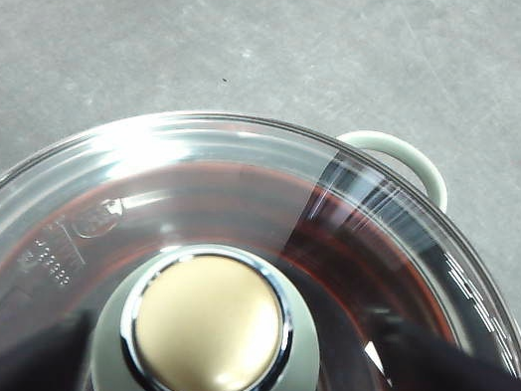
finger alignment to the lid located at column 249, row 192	right: 0.9 centimeters, then up: 0.9 centimeters
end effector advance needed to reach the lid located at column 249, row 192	10.8 centimeters
